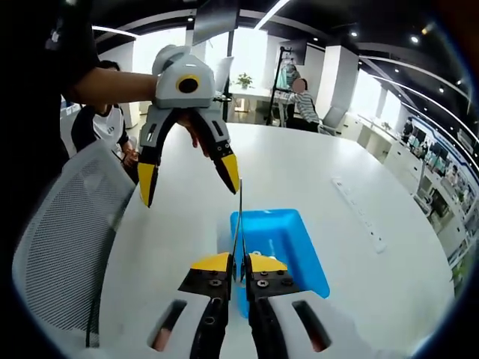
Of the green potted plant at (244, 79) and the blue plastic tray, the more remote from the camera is the green potted plant.
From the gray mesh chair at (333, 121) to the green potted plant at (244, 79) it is 186 centimetres.
